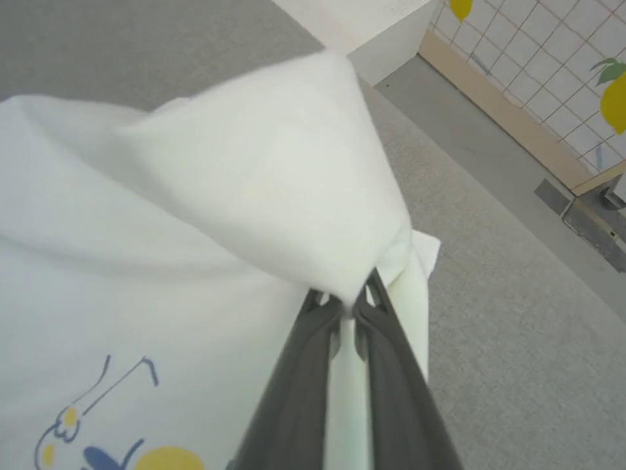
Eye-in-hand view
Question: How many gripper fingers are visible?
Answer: Two fingers

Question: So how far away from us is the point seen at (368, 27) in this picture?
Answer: The depth is 22.0 in.

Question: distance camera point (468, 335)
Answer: That's 7.3 in.

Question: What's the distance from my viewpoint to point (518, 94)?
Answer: That's 24.0 in.

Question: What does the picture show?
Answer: A dark two-fingered gripper pinches and lifts a fold of white fabric with blue and yellow designs above a grey surface.

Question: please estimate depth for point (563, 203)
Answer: The camera is 25.7 in from point (563, 203).

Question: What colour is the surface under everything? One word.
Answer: Grey

